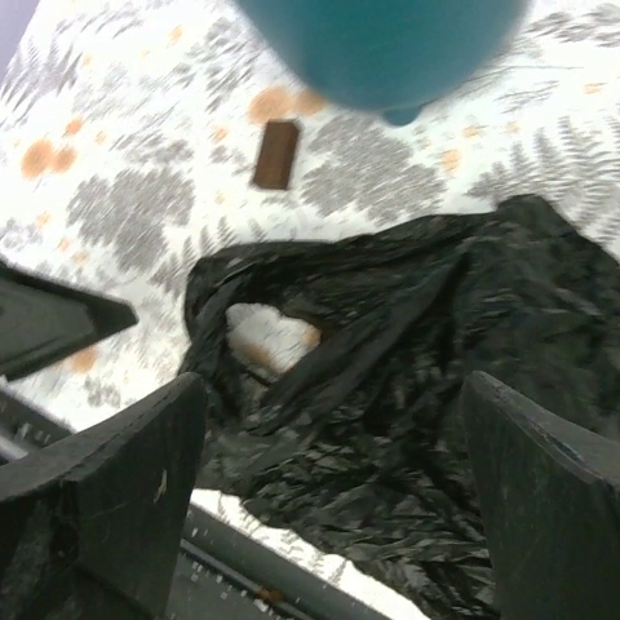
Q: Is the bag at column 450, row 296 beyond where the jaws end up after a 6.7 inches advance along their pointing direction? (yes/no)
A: no
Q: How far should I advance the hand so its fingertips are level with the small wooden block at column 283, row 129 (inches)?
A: Roughly 13.5 inches ahead of the tips.
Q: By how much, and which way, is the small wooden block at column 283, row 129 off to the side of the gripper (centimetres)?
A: I'd say 4.4 centimetres left.
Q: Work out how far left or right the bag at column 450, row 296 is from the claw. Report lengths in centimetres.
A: 5.3 centimetres right, approximately.
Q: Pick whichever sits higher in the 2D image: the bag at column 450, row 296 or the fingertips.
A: In the 2D image, the bag at column 450, row 296 appears higher than the fingertips.
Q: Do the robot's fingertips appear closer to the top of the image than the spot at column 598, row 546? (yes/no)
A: Yes.
